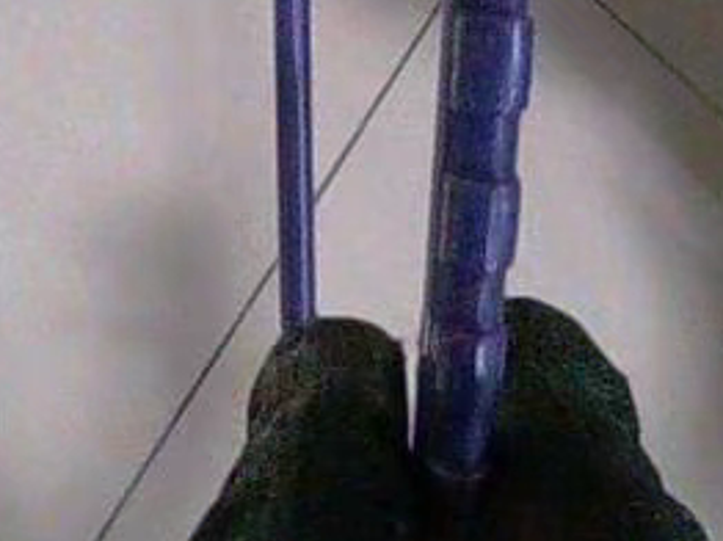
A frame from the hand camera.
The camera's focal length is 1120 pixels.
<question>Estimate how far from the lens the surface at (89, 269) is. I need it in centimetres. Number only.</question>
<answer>65.1</answer>
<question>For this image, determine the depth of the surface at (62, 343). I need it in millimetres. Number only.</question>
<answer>641</answer>
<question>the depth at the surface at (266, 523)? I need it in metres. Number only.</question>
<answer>0.068</answer>
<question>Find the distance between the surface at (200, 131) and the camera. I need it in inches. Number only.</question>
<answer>26.9</answer>
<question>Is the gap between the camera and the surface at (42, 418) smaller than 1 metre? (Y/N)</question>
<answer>Y.</answer>
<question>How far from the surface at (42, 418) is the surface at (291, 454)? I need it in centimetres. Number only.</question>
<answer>59.4</answer>
